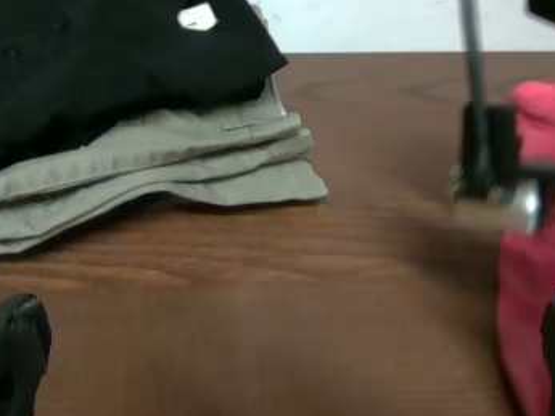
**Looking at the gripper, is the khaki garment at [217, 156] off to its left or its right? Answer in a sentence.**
It's left for the khaki garment at [217, 156].

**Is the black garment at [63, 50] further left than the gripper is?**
yes

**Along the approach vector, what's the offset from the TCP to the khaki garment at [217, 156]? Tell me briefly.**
About 24.3cm, forward only.

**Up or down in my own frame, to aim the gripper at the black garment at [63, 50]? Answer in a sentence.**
Move the gripper down.

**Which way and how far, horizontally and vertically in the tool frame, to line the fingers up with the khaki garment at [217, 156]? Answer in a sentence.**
It's 5.5cm to the left and 9.9cm down.

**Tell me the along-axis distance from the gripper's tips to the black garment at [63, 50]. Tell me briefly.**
25.4cm or so.

